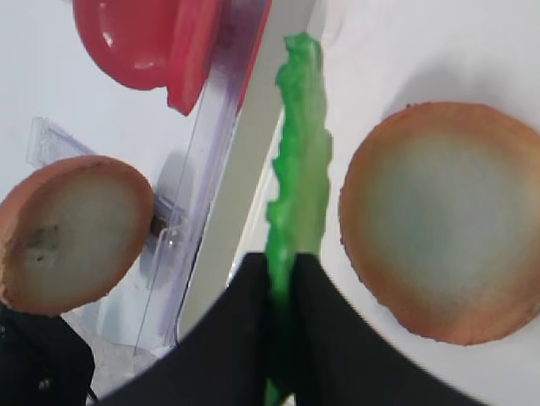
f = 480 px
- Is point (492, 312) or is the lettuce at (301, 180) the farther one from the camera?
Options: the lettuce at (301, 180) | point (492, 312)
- point (492, 312)
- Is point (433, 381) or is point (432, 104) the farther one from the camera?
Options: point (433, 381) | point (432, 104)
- point (432, 104)
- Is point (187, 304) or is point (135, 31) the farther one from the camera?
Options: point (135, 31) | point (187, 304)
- point (187, 304)
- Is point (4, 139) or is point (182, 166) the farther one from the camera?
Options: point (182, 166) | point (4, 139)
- point (4, 139)
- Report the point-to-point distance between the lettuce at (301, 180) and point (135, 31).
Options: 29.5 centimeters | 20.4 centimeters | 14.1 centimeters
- 14.1 centimeters
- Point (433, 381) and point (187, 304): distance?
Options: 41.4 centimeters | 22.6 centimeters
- 22.6 centimeters
